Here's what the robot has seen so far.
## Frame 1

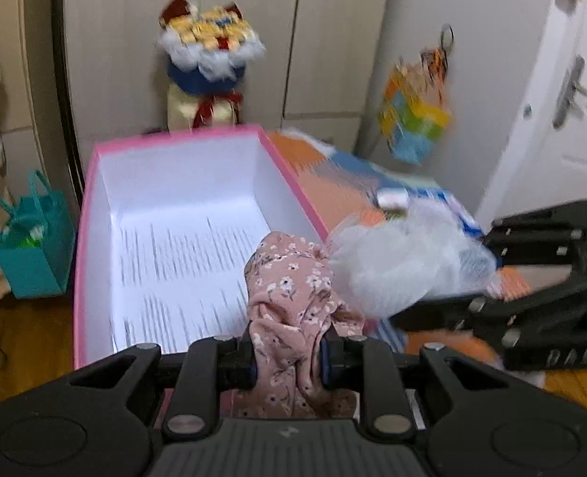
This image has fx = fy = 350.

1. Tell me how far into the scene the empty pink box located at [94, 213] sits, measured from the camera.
31.0 centimeters
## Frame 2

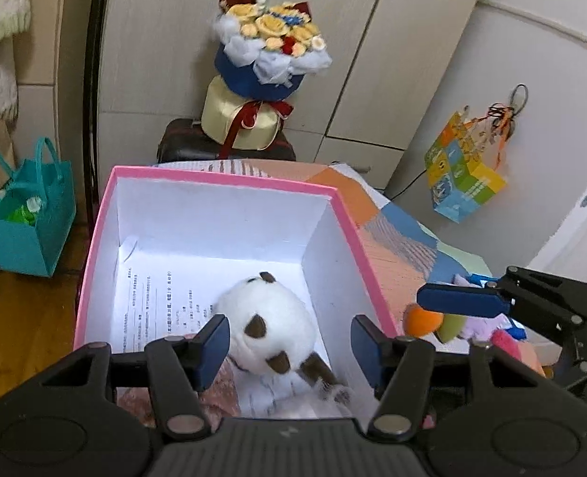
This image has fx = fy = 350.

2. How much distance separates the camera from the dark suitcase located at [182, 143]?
81.5 centimeters
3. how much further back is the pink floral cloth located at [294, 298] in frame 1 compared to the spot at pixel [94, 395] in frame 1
6.7 centimeters
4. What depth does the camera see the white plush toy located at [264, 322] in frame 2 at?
25.5 centimeters
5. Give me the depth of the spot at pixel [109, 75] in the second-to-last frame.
85.6 centimeters
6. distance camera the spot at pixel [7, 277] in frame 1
76.8 centimeters
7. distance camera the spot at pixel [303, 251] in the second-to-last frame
15.4 centimeters
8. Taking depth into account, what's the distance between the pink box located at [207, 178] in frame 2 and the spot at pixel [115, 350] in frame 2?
16.9 centimeters
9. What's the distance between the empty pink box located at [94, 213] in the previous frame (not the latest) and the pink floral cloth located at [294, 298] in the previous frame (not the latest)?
27.2 centimeters
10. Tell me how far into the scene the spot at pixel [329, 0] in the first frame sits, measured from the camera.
97.1 centimeters
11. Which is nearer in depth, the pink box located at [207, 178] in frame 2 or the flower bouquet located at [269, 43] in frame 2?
the pink box
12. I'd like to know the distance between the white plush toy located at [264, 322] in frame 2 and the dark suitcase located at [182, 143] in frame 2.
68.2 centimeters
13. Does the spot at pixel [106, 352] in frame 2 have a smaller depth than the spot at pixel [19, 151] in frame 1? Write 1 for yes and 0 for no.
1
